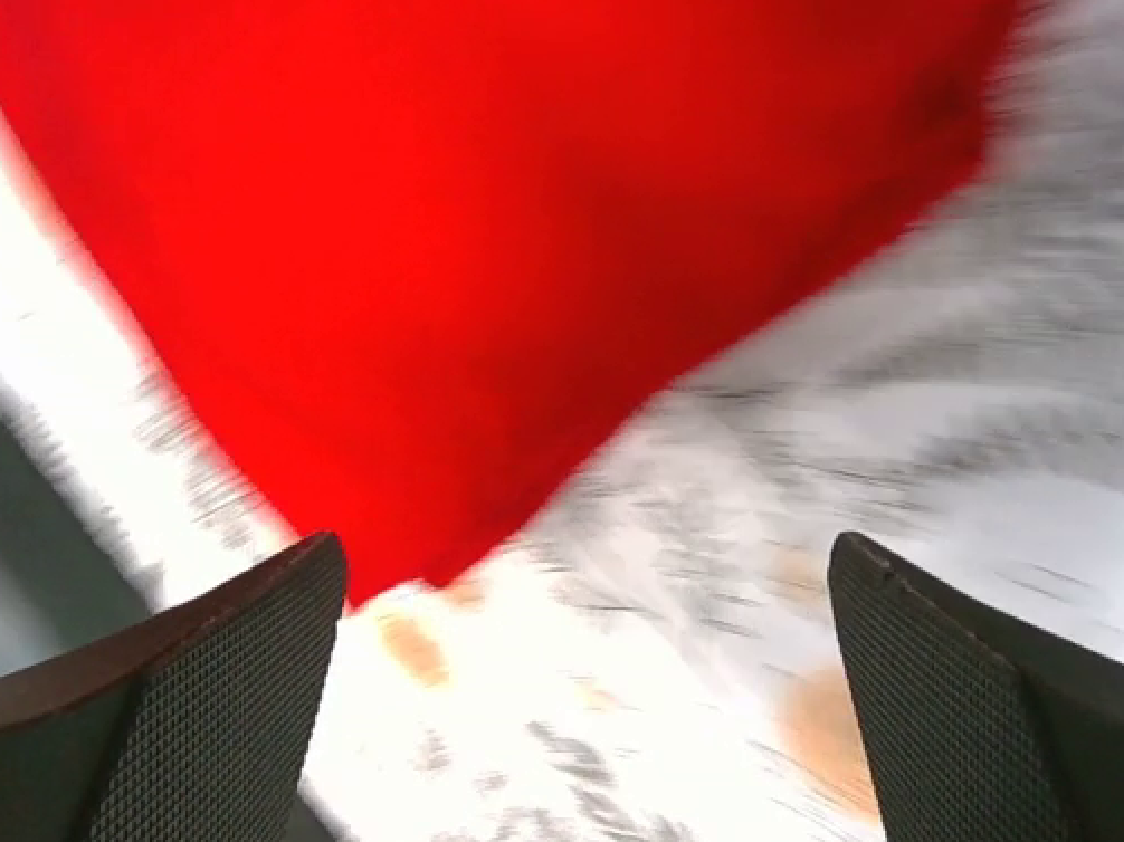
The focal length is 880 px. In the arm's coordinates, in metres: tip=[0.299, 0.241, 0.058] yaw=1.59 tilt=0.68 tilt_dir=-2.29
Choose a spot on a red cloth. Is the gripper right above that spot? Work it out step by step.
Red cloth: at (430, 173)
Going straight down, the gripper lands at: (698, 452)
Gap right in the image: about -0.063 m
Gap up in the image: about 0.053 m
Image right, in the arm's axes = (cos(yaw), sin(yaw)) = (cos(1.59), sin(1.59)) = (-0.019, 1.000)
Image up, in the arm's axes = (-sin(yaw), cos(yaw)) = (-1.000, -0.019)
Move = gap right * image right + gap up * image up = -0.063 * (-0.019, 1.000) + 0.053 * (-1.000, -0.019) = (-0.052, -0.064) m
Target = tip + move = (0.299, 0.241) + (-0.052, -0.064) = (0.247, 0.177) m
Length of the move = sqrt((-0.052)^2 + (-0.064)^2) = 0.082 m
Lined up (within 0.02 m)? 0.082 >= 0.02, so no
